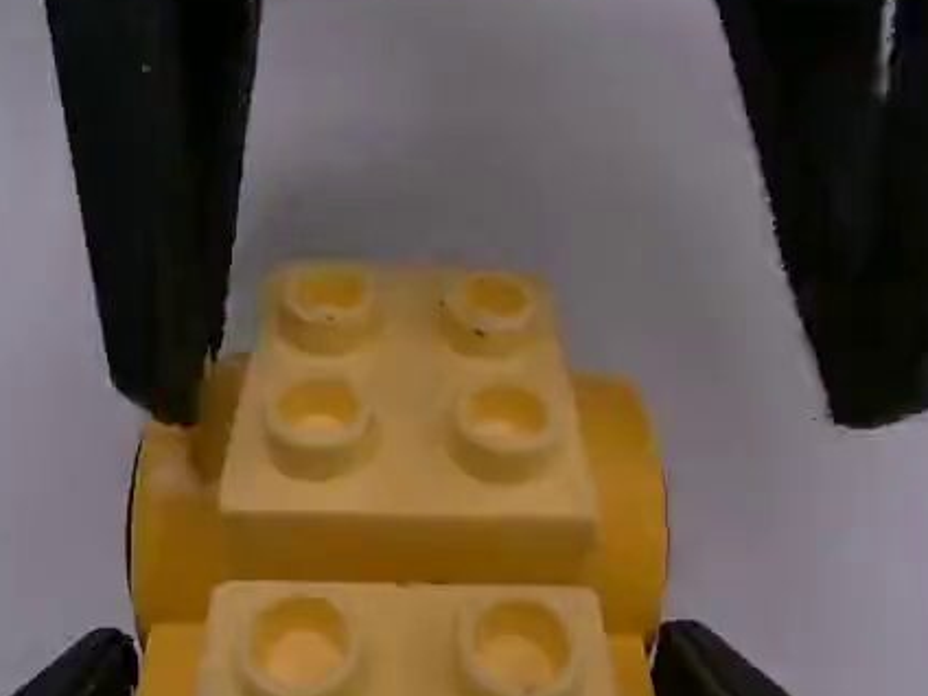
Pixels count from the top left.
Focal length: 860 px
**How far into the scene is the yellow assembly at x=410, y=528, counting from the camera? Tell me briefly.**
It's about 0.076m away.

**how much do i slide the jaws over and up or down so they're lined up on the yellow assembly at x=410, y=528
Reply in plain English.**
0.000m to the right and 0.026m up in the end effector's frame.

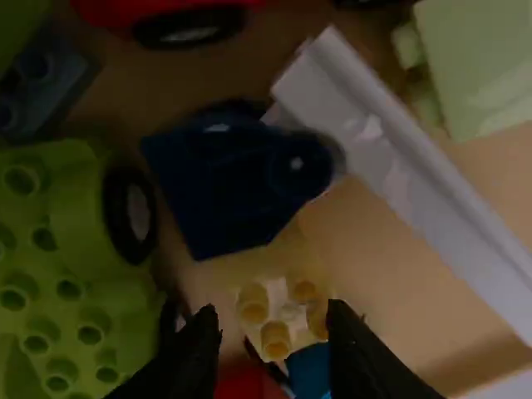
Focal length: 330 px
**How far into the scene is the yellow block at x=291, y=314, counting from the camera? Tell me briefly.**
It's about 0.101m away.

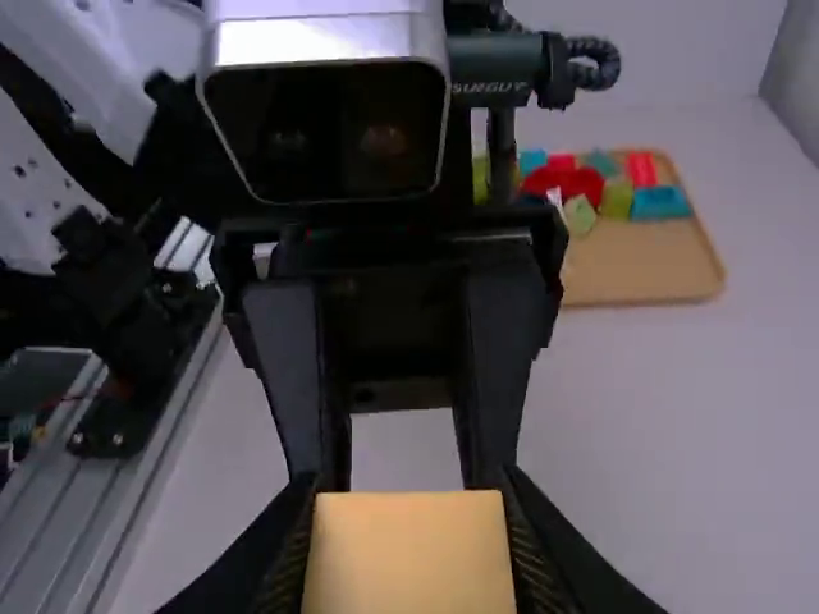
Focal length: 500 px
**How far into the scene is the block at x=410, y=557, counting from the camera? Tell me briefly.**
It's about 0.083m away.

